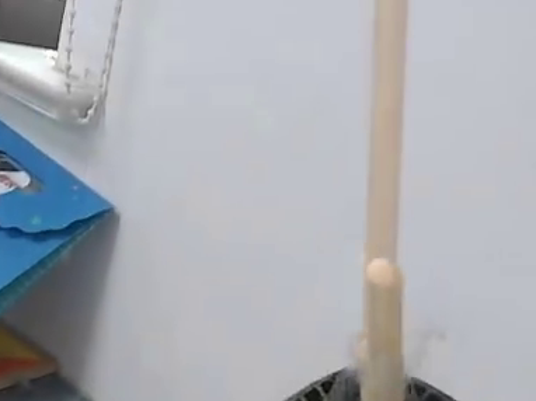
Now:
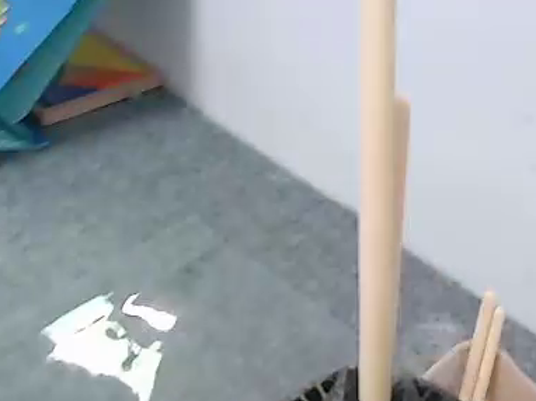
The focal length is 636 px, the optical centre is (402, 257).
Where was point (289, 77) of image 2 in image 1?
[184, 375]
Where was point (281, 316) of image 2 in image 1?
out of view
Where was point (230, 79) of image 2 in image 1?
[126, 372]
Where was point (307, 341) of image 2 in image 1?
out of view
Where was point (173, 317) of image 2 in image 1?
out of view
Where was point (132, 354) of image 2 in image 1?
out of view
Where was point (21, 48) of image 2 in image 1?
out of view
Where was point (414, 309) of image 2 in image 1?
out of view
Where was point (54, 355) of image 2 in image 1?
out of view
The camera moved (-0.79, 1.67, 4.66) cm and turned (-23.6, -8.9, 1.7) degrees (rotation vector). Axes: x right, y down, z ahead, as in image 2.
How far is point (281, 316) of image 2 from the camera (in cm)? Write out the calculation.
Match in image 1: out of view, so can't triangulate
Depth by eye ≈ 44.5 cm
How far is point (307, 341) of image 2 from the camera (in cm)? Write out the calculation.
Match in image 1: out of view, so can't triangulate
Depth by eye ≈ 43.6 cm
